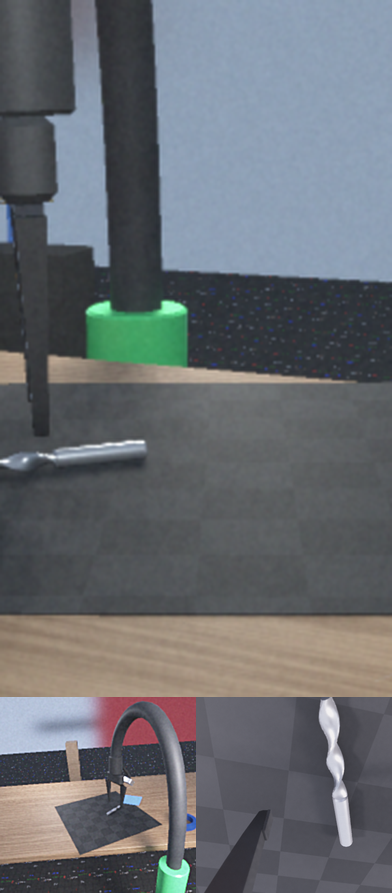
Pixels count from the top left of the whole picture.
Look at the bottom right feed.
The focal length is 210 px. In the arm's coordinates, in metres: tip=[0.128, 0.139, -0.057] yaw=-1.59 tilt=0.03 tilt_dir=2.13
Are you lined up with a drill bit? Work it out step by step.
Drill bit: at (336, 768)
Going straight down, the gripper lands at: (338, 790)
Error right in the image ≈ -0.001 m
Error up in the image ≈ 0.017 m
Image right, in the arm's axes = (cos(yaw), sin(yaw)) = (cos(-1.59), sin(-1.59)) = (-0.019, -1.000)
Image up, in the arm's axes = (-sin(yaw), cos(yaw)) = (1.000, -0.019)
Move = error right × image right + error up × image up = -0.001 × (-0.019, -1.000) + 0.017 × (1.000, -0.019) = (0.017, 0.001) m
Target = tip + move = (0.128, 0.139) + (0.017, 0.001) = (0.145, 0.140) m
Length of the move = √(0.017² + 0.001²) = 0.017 m
Lined up (within 0.02 m)? 0.017 < 0.02, so yes
